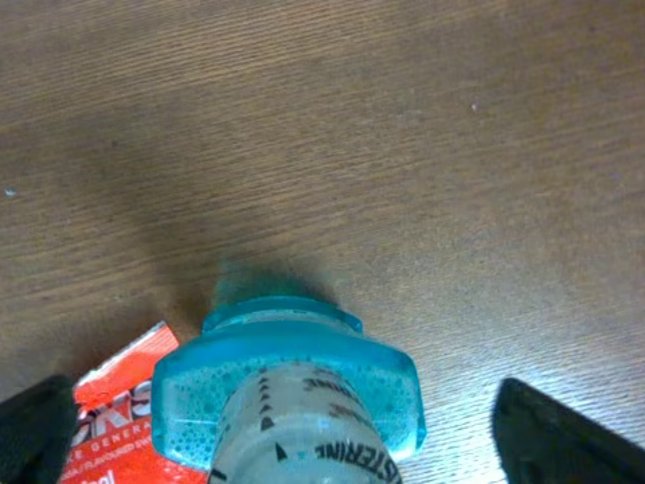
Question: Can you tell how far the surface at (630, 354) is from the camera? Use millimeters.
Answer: 258 mm

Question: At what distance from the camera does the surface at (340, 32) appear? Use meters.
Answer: 0.245 m

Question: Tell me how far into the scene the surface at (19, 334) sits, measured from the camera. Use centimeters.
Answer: 22.1 cm

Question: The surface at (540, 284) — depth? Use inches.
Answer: 10.0 in

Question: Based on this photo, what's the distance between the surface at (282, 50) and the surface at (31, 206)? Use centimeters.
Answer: 16.3 cm

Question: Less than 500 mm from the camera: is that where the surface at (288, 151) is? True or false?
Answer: true

